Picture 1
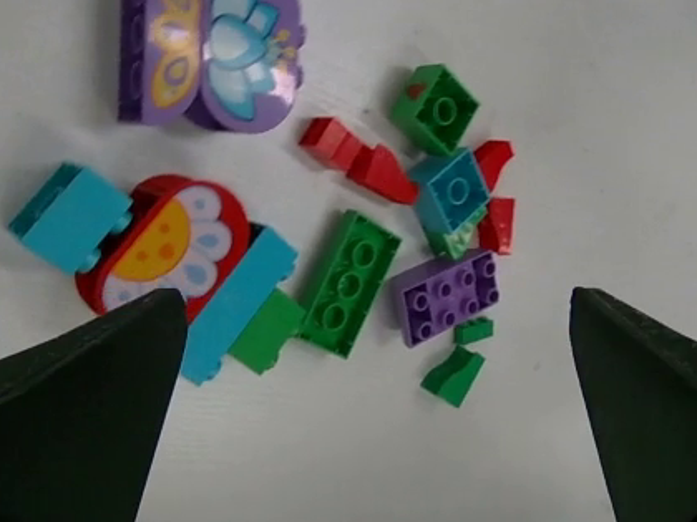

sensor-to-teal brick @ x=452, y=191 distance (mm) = 324
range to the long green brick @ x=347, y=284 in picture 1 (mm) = 309
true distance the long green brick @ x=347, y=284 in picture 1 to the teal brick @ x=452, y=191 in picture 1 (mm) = 71
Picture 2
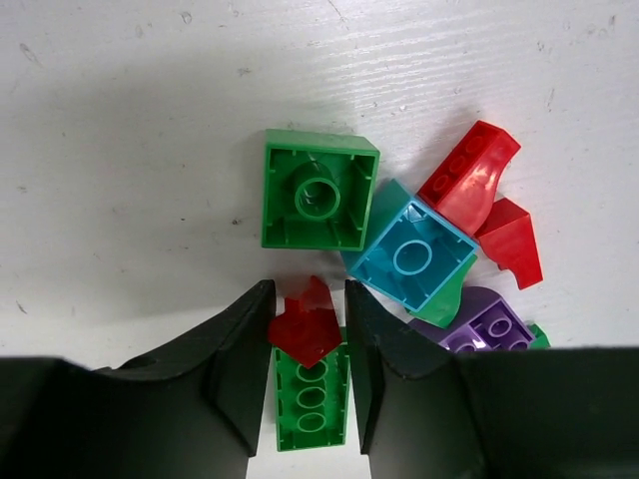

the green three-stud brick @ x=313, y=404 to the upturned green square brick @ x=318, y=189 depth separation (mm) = 50
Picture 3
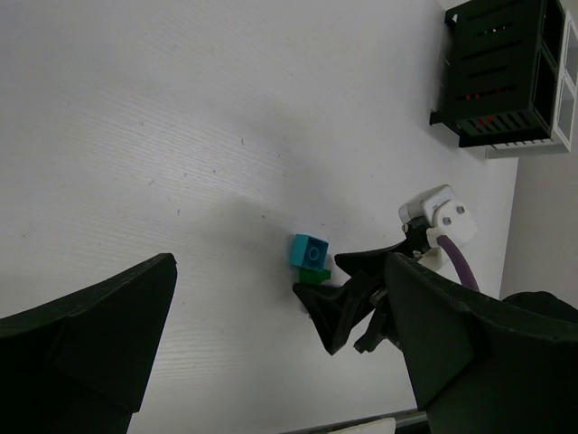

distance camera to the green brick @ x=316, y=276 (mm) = 372
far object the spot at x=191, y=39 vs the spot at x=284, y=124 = spot at x=284, y=124
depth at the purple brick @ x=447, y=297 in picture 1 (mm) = 324
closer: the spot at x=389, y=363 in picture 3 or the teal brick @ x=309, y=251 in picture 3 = teal brick @ x=309, y=251 in picture 3
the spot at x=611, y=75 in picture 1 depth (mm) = 403
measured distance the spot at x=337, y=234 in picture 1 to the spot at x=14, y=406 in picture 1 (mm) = 215
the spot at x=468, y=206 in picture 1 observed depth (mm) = 324
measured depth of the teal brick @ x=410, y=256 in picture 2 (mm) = 130
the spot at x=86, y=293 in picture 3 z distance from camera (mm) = 99
